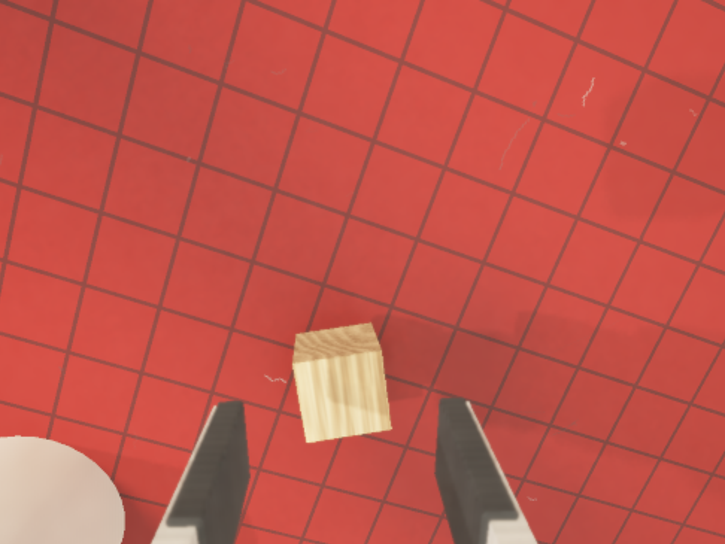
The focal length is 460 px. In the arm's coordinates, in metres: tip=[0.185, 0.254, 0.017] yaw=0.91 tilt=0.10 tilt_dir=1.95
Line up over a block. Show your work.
Block: pixel (340, 382)
Where the gripper would land: (334, 360)
Error right in the image ≈ 0.003 m
Error up in the image ≈ -0.008 m
Image right, in the arm's axes = (cos(yaw), sin(yaw)) = (cos(0.91), sin(0.91)) = (0.614, 0.790)
Image up, in the arm's axes = (-sin(yaw), cos(yaw)) = (-0.790, 0.614)
Move = error right × image right + error up × image up = 0.003 × (0.614, 0.790) + (-0.008) × (-0.790, 0.614) = (0.008, -0.003) m
Goal = tip + move = (0.185, 0.254) + (0.008, -0.003) = (0.193, 0.251) m
Length of the move = √(0.008² + (-0.003)²) = 0.009 m
Lined up before the move (within 0.02 m)? 0.009 < 0.02, so yes
